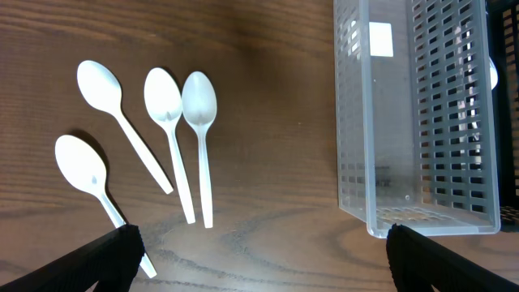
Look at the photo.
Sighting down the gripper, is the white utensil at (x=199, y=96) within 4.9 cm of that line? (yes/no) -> no
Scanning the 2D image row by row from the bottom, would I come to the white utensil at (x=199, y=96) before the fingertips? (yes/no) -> no
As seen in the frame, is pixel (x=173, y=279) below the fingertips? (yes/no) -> yes
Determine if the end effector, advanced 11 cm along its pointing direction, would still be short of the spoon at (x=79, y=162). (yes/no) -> yes
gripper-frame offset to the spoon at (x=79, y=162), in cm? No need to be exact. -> 19 to the left, 6 down, 16 forward
